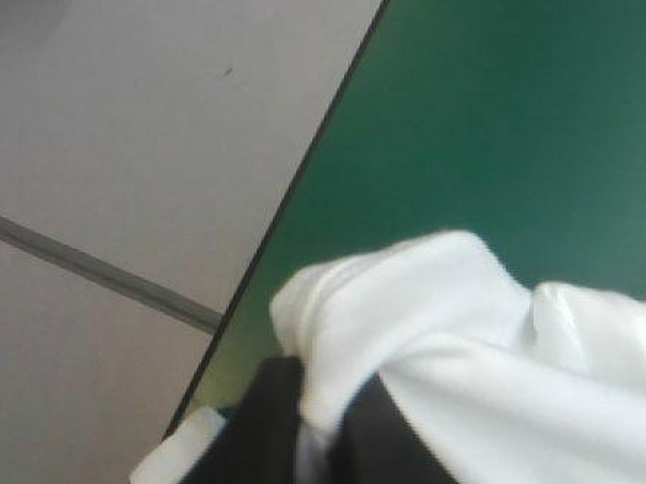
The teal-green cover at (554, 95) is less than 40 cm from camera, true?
Yes.
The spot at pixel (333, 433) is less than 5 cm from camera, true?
No.
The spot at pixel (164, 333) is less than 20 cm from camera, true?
No.
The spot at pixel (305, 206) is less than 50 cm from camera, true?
Yes.
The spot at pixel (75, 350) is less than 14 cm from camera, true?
No.
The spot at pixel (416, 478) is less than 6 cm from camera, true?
No.
